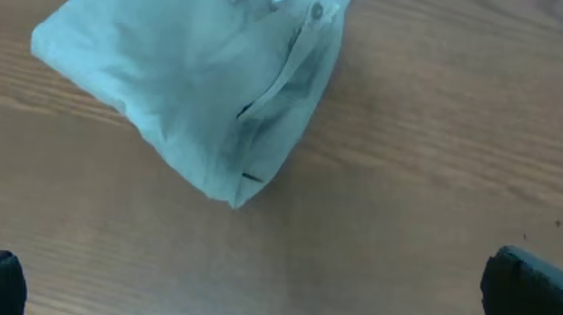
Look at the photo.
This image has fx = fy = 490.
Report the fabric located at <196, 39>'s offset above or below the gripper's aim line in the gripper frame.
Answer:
Down by 9.4 cm.
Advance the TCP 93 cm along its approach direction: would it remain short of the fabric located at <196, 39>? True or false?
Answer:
False.
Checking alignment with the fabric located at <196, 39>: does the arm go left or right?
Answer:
Left.
